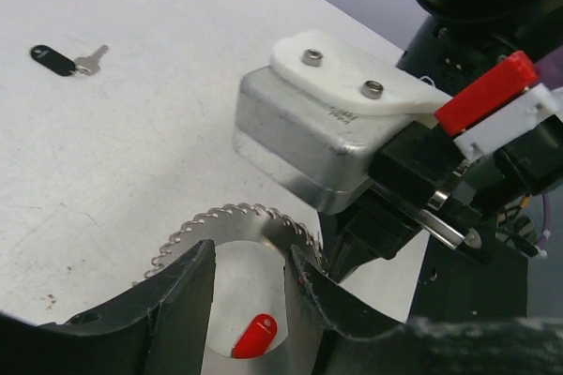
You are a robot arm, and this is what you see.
**Question:** In a Cartesian frame with y pointing up over the image, would subtracting the y of the red key @ x=255, y=340 from the y of the silver key @ x=86, y=64 give a positive or negative number?
**Answer:** positive

**Question:** Swiping the black-tagged key @ x=42, y=53 away from the gripper: left or right, from the camera's view?
**Answer:** left

**Question:** A curtain drawn across the picture starting from the left side would cover which first, the black-tagged key @ x=42, y=53 or the red key @ x=255, y=340?
**Answer:** the black-tagged key

**Question:** Annotating this image, I draw a line starting at the gripper and ending at the silver key @ x=86, y=64. Does it head right or left?
**Answer:** left

**Question:** Of the silver key @ x=86, y=64 and the red key @ x=255, y=340, how many sit further right in the photo than the red key @ x=255, y=340: one or none?
**Answer:** none

